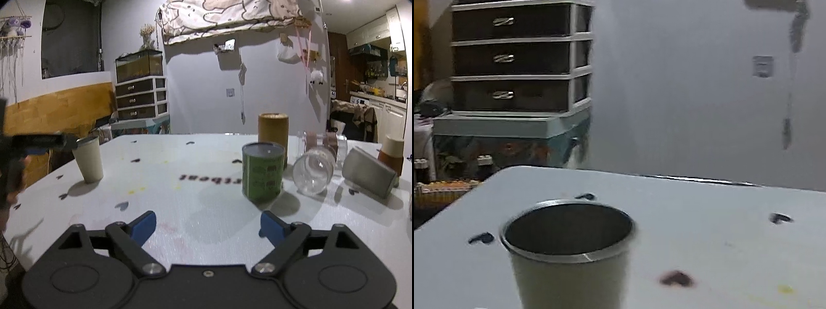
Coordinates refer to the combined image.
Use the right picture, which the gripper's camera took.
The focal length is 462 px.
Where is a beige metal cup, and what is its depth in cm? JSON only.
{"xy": [568, 288], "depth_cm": 24.7}
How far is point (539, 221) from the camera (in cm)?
28.8
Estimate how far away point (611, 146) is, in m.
1.273
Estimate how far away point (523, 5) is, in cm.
96.0
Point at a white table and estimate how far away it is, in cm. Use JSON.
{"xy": [773, 262], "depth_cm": 44.3}
